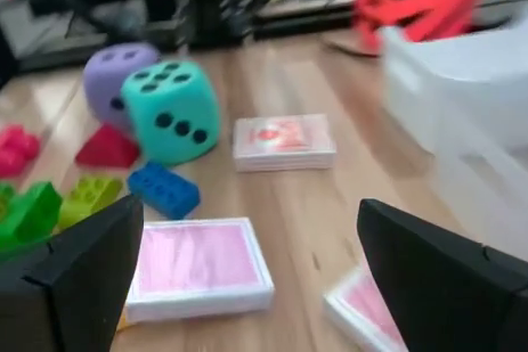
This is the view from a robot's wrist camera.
<question>Which sideways direction is away from the teal die at 167,91 for the gripper, left or right?</question>
<answer>right</answer>
<question>Looking at the picture, is the large purple dotted die at 119,60 to the right or to the left of the fingertips?</question>
<answer>left</answer>
